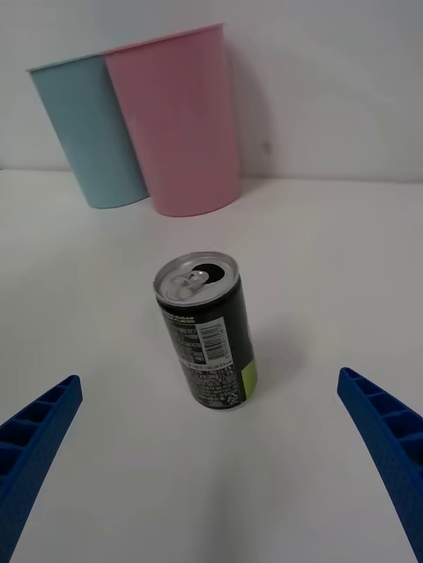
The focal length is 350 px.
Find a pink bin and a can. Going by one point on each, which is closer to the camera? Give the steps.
Pink bin: at (176, 108), depth ≈ 42.9 cm
Can: at (203, 308), depth ≈ 18.9 cm
Depths: 18.9 < 42.9
Closer: can
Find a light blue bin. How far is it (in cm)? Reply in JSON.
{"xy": [83, 104], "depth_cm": 49.9}
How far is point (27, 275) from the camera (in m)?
0.464
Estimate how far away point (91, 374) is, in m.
0.298
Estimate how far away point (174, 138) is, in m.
0.452
